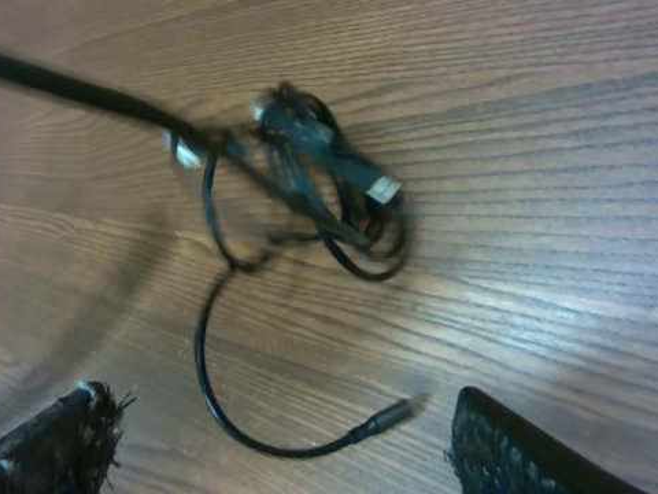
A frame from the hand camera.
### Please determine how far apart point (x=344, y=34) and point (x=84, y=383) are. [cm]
The distance is about 37.2 centimeters.

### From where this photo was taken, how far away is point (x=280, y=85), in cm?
Depth: 34.2 centimeters.

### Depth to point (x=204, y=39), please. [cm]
Point (x=204, y=39) sits about 39.8 centimeters away.

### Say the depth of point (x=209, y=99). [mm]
The depth is 379 millimeters.

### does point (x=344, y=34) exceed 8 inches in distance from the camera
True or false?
true

